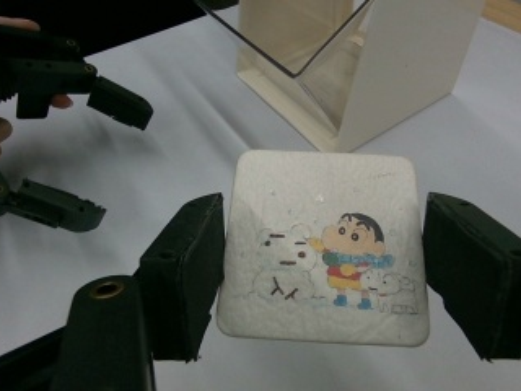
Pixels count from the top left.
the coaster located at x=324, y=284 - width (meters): 0.050
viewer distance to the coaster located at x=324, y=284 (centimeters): 8.7
